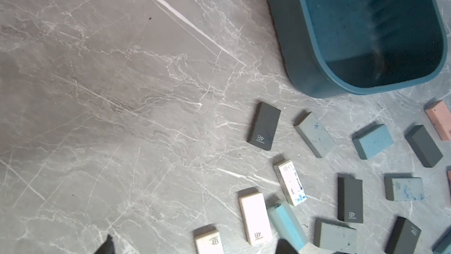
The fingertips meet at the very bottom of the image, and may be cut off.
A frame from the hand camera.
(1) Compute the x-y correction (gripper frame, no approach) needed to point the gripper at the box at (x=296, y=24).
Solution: Right by 0.096 m, up by 0.064 m.
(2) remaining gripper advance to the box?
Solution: 0.176 m.
